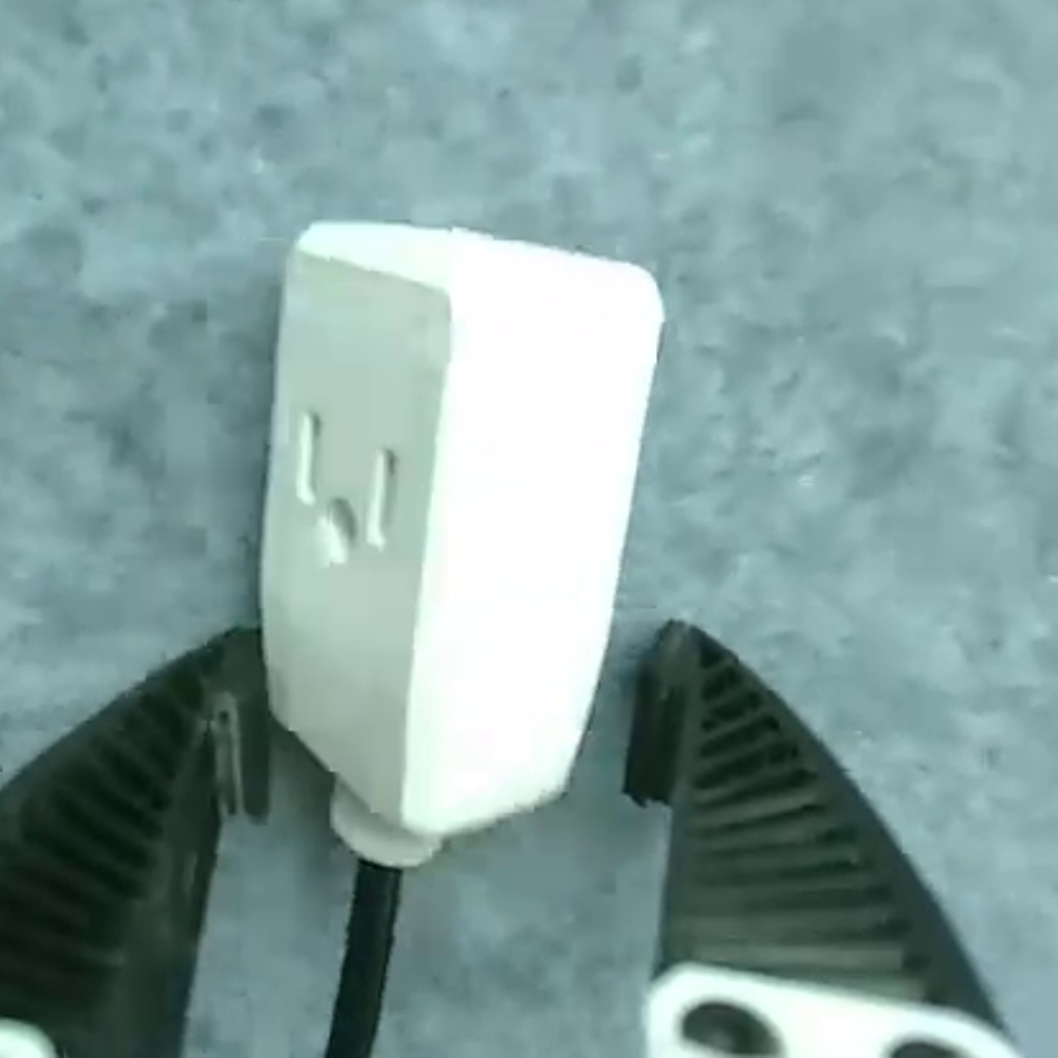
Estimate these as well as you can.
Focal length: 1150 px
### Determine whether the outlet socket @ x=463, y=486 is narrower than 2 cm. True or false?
false

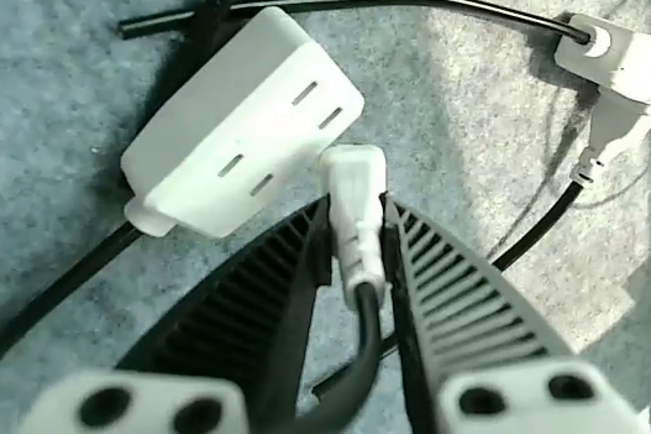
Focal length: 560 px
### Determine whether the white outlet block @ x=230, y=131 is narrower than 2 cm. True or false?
false

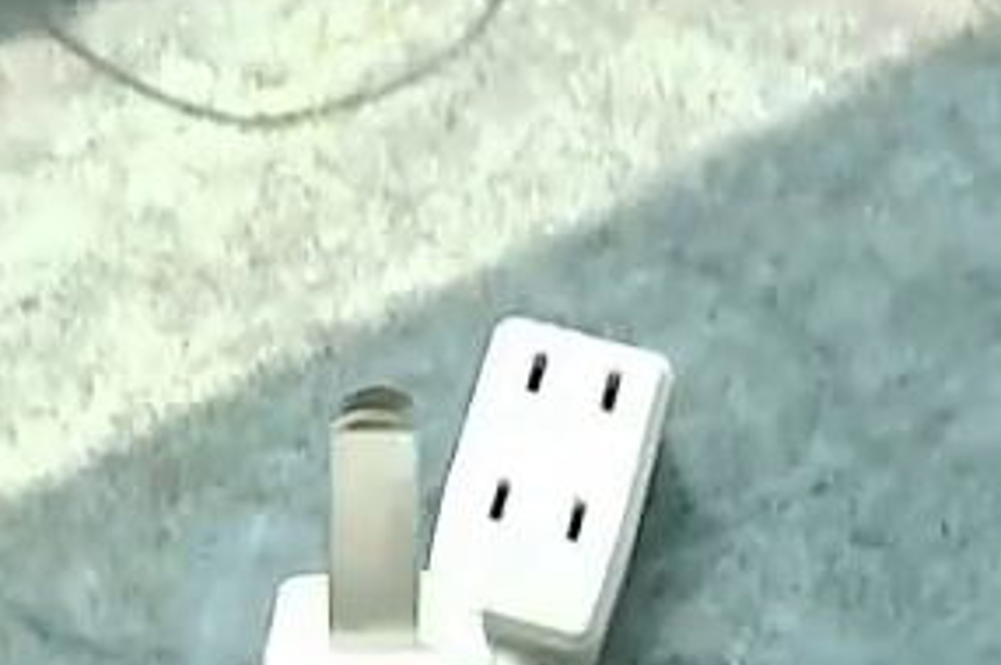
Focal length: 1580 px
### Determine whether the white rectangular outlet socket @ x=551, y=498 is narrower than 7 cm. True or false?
true

